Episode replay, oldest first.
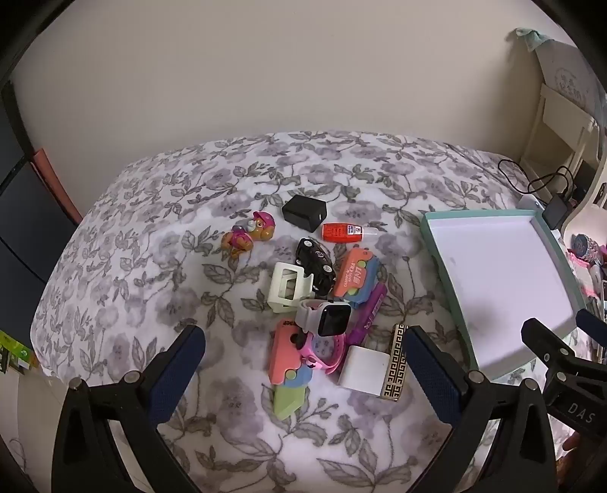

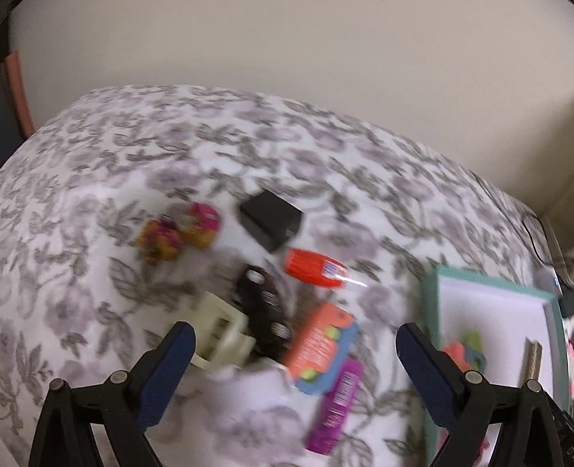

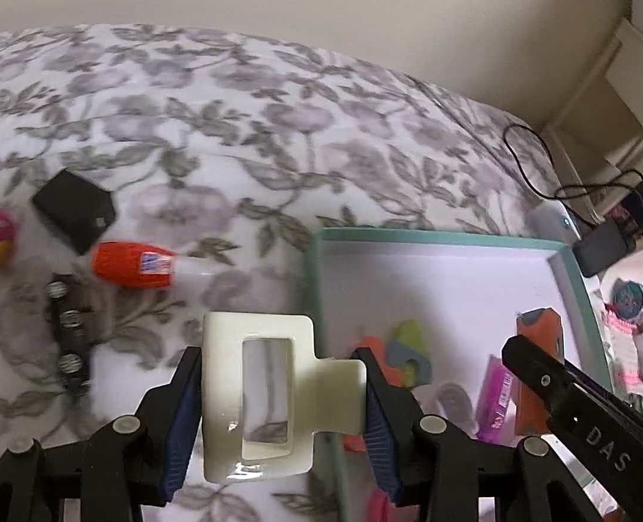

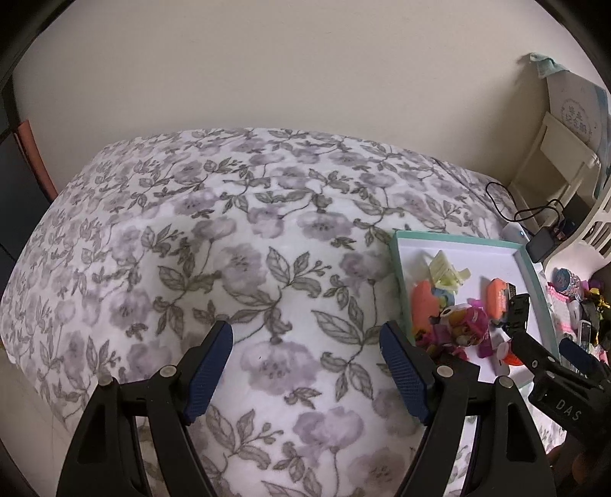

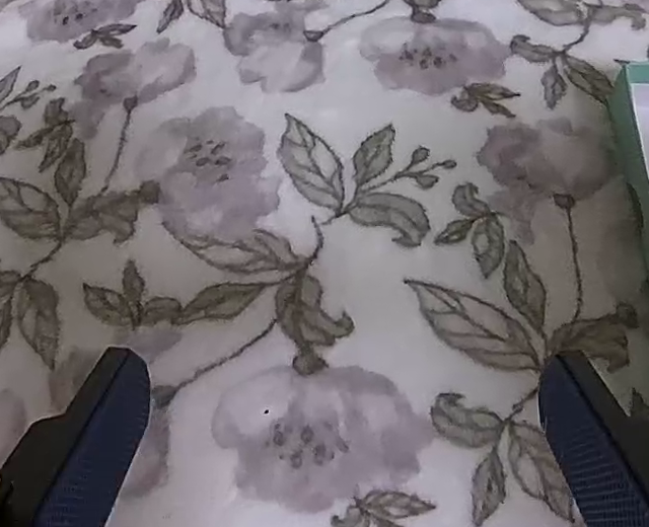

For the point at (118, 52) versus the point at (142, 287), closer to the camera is the point at (142, 287).
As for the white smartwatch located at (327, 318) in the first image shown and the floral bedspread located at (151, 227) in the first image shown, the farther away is the floral bedspread.
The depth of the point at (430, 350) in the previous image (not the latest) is 194 mm.
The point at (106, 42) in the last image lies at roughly 324 mm from the camera.
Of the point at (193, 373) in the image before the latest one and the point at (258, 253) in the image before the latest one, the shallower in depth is the point at (193, 373) in the image before the latest one.
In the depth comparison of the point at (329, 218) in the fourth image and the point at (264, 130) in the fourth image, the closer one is the point at (329, 218) in the fourth image.
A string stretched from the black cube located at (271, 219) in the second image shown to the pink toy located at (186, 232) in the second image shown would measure 76 mm.
